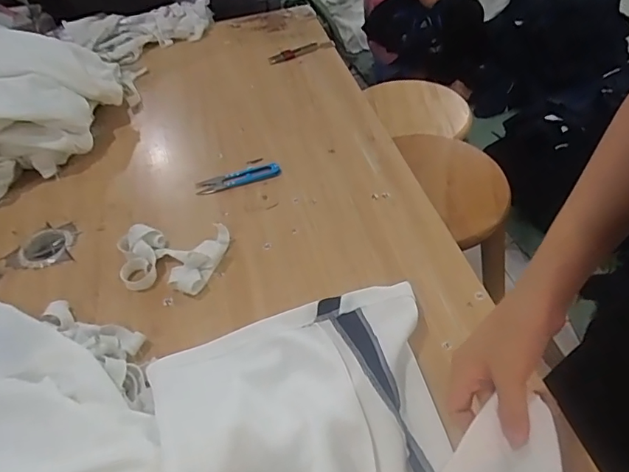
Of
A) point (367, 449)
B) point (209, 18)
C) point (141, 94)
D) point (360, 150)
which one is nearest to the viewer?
point (367, 449)

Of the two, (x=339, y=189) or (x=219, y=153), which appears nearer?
(x=339, y=189)

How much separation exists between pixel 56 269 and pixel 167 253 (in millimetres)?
138

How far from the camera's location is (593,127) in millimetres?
1351

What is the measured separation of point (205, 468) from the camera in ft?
1.24

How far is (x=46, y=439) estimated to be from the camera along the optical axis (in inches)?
15.56

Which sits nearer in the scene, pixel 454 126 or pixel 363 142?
pixel 363 142

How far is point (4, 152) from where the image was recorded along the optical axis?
2.291 ft

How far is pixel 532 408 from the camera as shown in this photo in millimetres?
354

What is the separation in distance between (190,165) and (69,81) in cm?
22.9

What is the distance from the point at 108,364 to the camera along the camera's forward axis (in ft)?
1.58

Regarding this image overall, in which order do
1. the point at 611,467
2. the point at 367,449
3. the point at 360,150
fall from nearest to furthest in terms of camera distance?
1. the point at 367,449
2. the point at 611,467
3. the point at 360,150

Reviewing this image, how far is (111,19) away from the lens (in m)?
0.99

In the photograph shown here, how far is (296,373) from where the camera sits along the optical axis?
480 mm

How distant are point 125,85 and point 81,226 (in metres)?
0.33

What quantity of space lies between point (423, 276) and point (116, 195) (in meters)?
0.44

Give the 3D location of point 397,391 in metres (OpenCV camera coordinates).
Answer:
(0.076, 0.144, 0.444)

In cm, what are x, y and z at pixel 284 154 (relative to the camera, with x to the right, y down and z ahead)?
(-4.3, -12.0, 71.8)

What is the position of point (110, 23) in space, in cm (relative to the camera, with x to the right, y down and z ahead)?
(-40.1, -42.0, 99.4)

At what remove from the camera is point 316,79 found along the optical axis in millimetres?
870

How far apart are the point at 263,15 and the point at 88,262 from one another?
0.68 m

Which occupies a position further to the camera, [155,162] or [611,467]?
[155,162]

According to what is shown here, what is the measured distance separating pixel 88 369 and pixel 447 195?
55.7cm
